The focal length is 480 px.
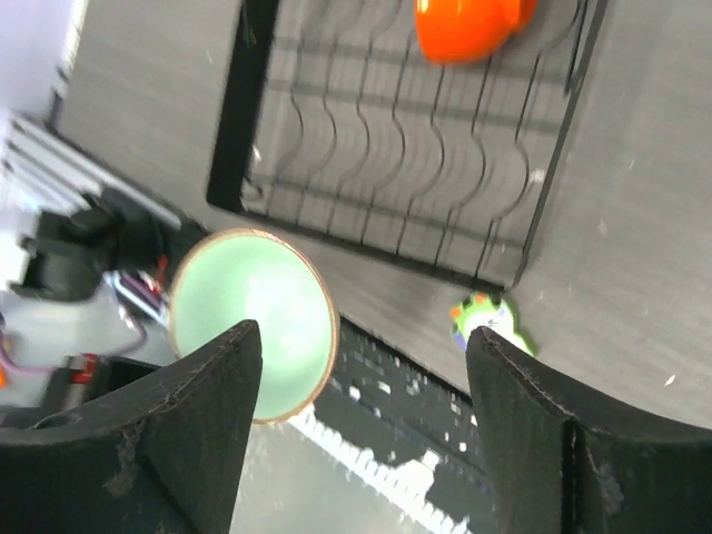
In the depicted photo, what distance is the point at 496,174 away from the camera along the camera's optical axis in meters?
0.396

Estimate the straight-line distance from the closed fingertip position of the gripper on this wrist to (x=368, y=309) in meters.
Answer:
0.313

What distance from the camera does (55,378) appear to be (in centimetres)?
26.1

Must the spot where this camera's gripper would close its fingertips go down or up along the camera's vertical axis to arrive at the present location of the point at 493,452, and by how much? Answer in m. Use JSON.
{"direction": "down", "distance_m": 0.024}

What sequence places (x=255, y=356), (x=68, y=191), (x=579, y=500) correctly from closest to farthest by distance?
(x=579, y=500) → (x=255, y=356) → (x=68, y=191)

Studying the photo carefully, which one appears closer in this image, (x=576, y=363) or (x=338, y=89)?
(x=576, y=363)

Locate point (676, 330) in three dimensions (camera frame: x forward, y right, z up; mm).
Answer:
(346, 239, -47)

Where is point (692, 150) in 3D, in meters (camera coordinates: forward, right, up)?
(0.333, 0.240, 0.083)

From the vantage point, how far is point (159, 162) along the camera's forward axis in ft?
1.868

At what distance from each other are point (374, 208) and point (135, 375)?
0.248 meters

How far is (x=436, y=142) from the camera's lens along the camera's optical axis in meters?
0.417

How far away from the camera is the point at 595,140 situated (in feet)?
1.182

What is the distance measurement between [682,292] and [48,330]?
0.767m

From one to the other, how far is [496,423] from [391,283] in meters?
0.339

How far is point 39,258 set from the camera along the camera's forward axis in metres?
0.439

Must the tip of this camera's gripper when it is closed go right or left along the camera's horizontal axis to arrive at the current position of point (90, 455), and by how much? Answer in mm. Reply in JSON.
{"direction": "left", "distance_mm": 34}

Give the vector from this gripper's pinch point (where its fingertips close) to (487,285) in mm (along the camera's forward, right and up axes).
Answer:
(249, 108, 5)

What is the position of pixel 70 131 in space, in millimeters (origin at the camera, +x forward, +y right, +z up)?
(637, -371, 176)

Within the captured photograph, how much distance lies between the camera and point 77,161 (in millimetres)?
633

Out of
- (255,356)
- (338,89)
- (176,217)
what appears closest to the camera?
(255,356)

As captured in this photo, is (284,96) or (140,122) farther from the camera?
(140,122)

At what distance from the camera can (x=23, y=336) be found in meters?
0.723

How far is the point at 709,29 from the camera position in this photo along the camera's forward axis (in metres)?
0.323

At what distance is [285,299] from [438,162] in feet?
0.627

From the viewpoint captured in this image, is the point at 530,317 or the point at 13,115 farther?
the point at 13,115

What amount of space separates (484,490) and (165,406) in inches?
16.10

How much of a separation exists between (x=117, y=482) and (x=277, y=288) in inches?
10.04
